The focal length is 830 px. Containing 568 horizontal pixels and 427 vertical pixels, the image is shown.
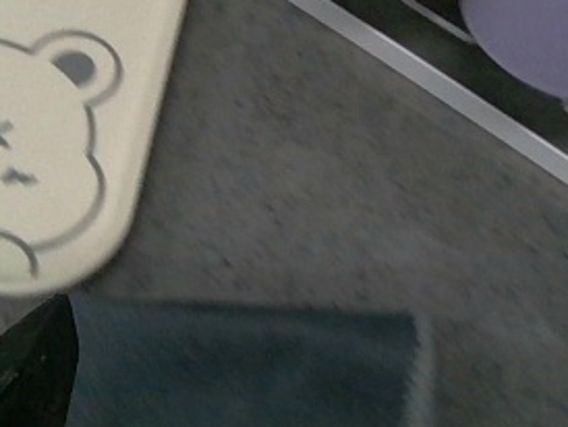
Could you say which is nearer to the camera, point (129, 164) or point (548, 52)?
point (548, 52)

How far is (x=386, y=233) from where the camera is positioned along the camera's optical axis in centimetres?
31.1

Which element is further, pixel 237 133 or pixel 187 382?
pixel 237 133

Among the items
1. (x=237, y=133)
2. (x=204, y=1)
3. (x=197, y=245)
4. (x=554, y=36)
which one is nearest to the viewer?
(x=554, y=36)

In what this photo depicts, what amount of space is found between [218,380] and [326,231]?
72 millimetres

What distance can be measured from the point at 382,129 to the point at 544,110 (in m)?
0.070

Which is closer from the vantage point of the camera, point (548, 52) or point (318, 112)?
point (548, 52)

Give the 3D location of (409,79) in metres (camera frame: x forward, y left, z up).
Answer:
(0.347, -0.054, 0.057)

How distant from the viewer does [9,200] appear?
28.7cm

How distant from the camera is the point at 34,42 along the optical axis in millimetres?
318

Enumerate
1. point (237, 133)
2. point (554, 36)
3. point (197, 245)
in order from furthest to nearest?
point (237, 133) → point (197, 245) → point (554, 36)

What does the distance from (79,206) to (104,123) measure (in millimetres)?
35

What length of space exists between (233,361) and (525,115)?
0.160m

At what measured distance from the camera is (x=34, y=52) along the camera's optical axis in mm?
316

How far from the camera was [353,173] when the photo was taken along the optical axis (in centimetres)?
32.1

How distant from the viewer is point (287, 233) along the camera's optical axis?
30.4cm

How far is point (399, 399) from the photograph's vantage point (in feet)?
0.872

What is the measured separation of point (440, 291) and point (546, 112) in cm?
9.4

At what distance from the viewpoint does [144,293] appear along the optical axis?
28.4 centimetres

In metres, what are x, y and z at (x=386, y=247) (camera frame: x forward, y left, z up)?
(0.308, -0.038, -0.012)

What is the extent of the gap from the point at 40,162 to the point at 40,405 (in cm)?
21.3

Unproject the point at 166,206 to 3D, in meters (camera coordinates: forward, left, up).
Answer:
(0.302, 0.042, 0.003)

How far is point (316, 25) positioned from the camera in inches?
13.90
